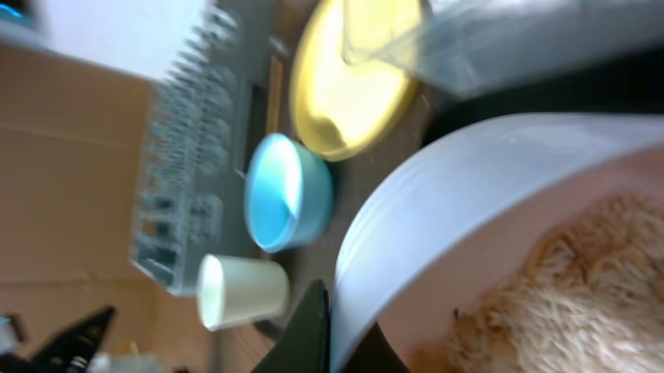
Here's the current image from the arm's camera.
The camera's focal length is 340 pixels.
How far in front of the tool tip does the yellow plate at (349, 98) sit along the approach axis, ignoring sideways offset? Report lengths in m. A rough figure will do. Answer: 0.27 m
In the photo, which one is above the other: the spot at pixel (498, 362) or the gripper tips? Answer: the gripper tips
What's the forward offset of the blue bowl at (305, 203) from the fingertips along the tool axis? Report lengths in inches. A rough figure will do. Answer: 8 in
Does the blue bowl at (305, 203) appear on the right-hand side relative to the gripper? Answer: no
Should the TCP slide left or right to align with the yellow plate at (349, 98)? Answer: right
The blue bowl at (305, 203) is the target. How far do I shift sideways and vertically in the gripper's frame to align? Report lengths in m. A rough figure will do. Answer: left 0.02 m, down 0.07 m
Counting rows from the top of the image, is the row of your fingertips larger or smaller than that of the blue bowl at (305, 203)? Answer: larger
